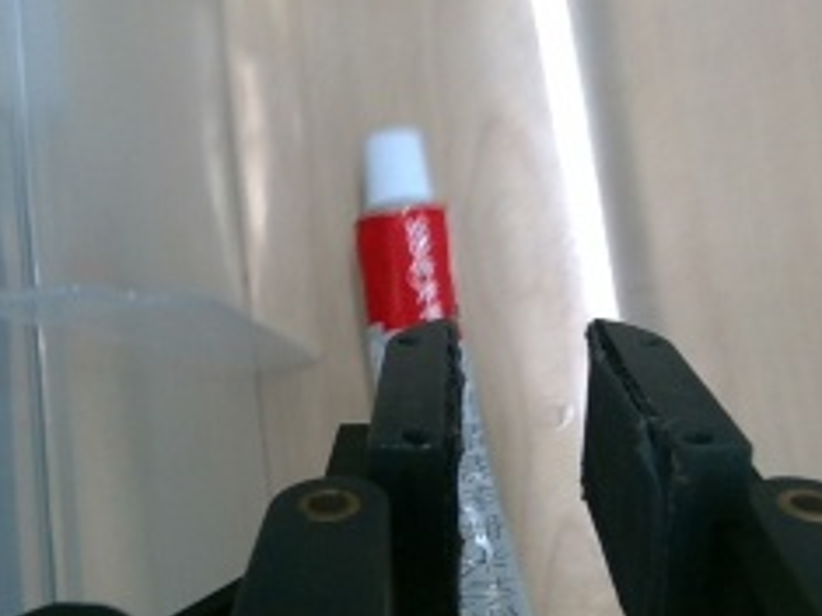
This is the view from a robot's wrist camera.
Edge to edge, the white cap located at (400, 187) spans 0.014 m.
Relative to the camera, the white cap located at (400, 187) sits at a depth of 0.183 m.
